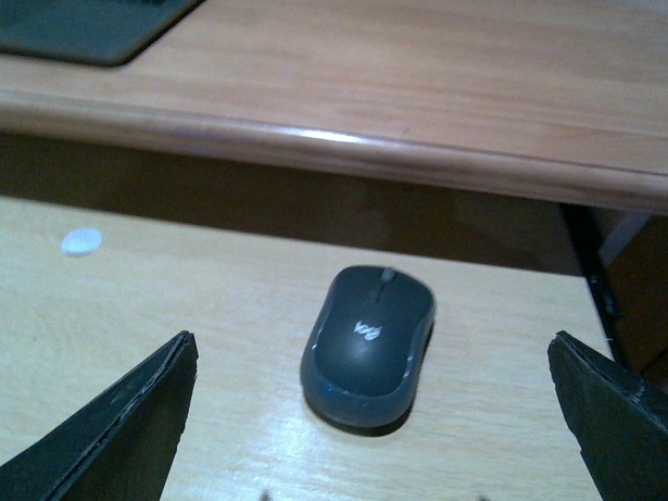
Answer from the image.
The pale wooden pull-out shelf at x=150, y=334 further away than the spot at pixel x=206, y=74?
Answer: no
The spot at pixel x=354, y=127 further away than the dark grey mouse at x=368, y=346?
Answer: yes
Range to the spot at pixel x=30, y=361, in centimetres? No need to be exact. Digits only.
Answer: 22
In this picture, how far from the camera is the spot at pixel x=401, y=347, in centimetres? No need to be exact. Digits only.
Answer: 20
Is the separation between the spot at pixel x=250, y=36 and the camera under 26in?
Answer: yes
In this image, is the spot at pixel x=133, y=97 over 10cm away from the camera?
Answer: yes
